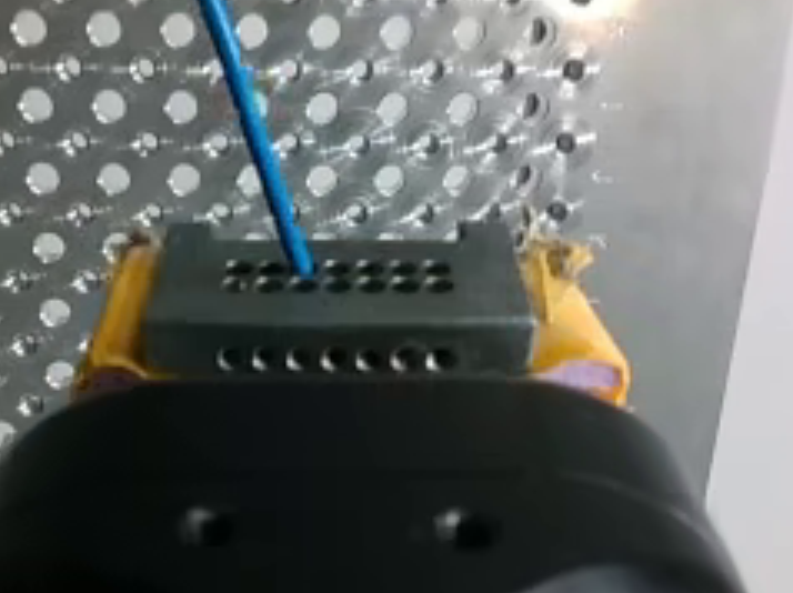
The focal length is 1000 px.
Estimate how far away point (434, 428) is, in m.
0.08
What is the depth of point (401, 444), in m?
0.08
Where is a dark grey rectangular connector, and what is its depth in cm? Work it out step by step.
Position in the image: (411, 304)
Opposite edges: (151, 299), (528, 299)
Apparent size = 528 - 151 = 377 px
Real size ≈ 4.2 cm
Distance = focal length × real size / apparent size = 1000 × 4.2 / 377 = 11.1 cm
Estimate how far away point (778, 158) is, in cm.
30.4
